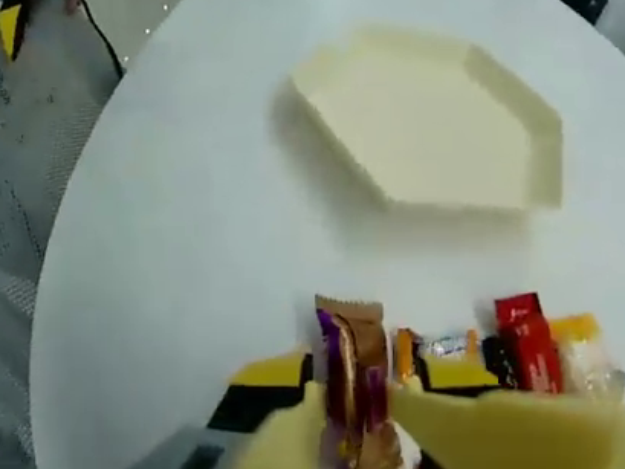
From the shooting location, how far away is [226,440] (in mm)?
60

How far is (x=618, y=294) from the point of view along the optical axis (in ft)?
0.509

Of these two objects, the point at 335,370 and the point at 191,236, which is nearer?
the point at 335,370

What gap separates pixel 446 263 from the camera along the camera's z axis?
0.547 ft

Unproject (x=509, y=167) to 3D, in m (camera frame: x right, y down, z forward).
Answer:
(0.142, -0.048, 0.199)

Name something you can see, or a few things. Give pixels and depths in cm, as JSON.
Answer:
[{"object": "brown snack packet", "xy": [356, 390], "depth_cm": 11.5}]

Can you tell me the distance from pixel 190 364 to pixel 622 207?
0.365 m

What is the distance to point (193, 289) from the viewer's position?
0.507ft

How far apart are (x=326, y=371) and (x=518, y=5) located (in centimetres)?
81.1

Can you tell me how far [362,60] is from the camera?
24.5 cm

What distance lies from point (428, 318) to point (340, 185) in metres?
0.092

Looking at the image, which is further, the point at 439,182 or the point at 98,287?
the point at 439,182

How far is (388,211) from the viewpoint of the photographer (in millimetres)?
182

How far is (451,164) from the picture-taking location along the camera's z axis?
0.197 m

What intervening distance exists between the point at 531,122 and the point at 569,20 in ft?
2.669

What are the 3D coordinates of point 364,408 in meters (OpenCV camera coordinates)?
(0.018, 0.069, 0.112)

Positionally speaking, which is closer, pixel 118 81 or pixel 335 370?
pixel 335 370

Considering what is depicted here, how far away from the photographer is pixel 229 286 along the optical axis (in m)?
0.157
